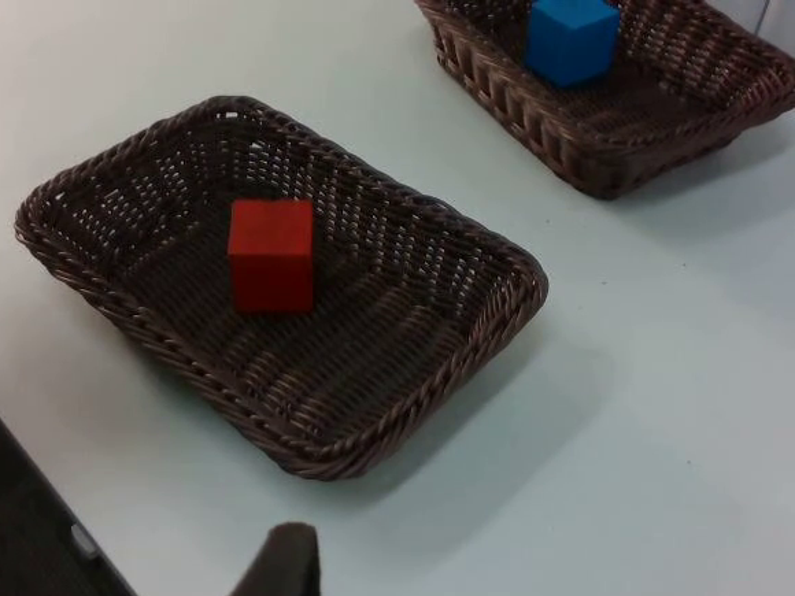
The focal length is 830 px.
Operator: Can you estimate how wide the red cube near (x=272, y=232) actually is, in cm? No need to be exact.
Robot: roughly 5 cm
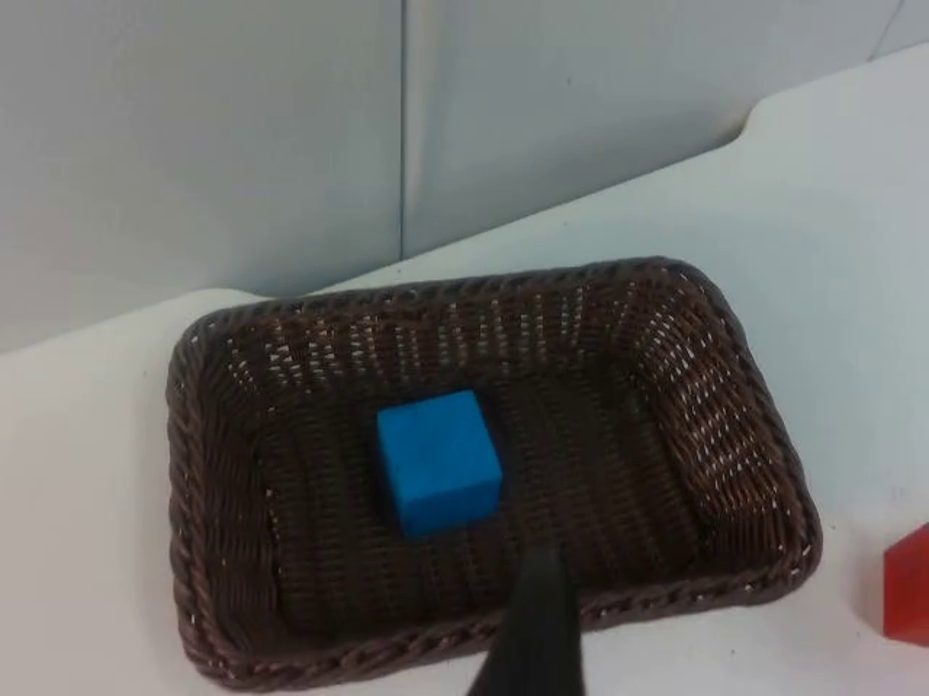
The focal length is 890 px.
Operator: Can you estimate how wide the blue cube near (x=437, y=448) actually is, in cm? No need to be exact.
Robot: roughly 5 cm
